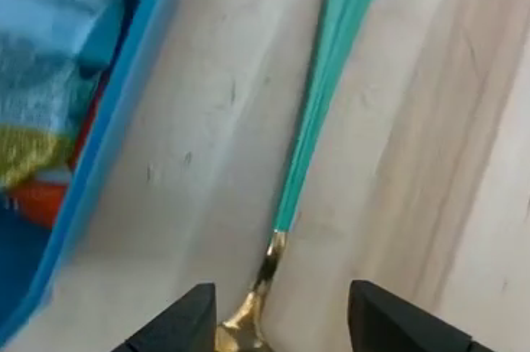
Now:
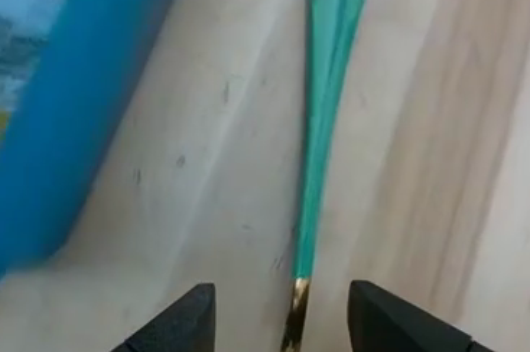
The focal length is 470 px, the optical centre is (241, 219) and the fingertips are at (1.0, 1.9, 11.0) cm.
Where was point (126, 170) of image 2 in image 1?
[136, 168]
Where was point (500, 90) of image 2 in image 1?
[494, 87]
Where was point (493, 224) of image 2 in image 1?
[476, 217]
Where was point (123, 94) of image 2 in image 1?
[135, 98]
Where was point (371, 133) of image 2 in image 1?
[371, 129]
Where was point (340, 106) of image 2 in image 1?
[334, 98]
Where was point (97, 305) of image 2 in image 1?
[112, 294]
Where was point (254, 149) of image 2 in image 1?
[259, 146]
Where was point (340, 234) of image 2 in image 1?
[337, 229]
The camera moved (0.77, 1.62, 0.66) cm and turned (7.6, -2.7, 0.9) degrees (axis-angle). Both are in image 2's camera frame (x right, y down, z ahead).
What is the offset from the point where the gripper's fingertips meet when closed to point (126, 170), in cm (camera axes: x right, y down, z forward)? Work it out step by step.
Same point in image 1: (136, 168)
Lens distortion: small
With the camera's turn undone = (136, 168) rotated by (-7.6, 2.7, -0.9) degrees = (159, 232)
Disparity in y = 232 - 170 = 62 px
Pixels from centre = 232 - 219 = 13 px
Depth = (focal length · move down - pixels from centre · move ahead) / disparity = (470 · 1.62 - 13 · 0.66) / 62 = (761.4 - 8.58) / 62 = 752.82 / 62 = 12.1 cm
Right of the camera = (x - centre x) · depth / focal length = (126 - 241) · 12.1 / 470 = -3.0 cm
Down from the camera = (y - centre y) · depth / focal length = (170 - 219) · 12.1 / 470 = -1.3 cm
Offset = (right, down, depth) - fingertips = (-3.0, -1.3, 12.1) - (1.0, 1.9, 11.0) = (-4.0, -3.2, 1.1) cm
If I closed now, would that point be between the fingertips? no
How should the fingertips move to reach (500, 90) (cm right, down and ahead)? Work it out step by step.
Same point in image 1: (494, 87)
Lens distortion: small
With the camera's turn undone = (494, 87) rotated by (-7.6, 2.7, -0.9) degrees = (514, 146)
Disparity in y = 146 - 90 = 56 px
Pixels from centre = 146 - 219 = -73 px
Depth = (focal length · move down - pixels from centre · move ahead) / disparity = (470 · 1.62 - (-73) · 0.66) / 56 = (761.4 - (-48.18)) / 56 = 809.58 / 56 = 14.5 cm
Right of the camera = (x - centre x) · depth / focal length = (500 - 241) · 14.5 / 470 = 8.0 cm
Down from the camera = (y - centre y) · depth / focal length = (90 - 219) · 14.5 / 470 = -4.0 cm
Offset = (right, down, depth) - fingertips = (8.0, -4.0, 14.5) - (1.0, 1.9, 11.0) = (7.0, -5.9, 3.5) cm
If I closed now, would that point be between the fingertips? no
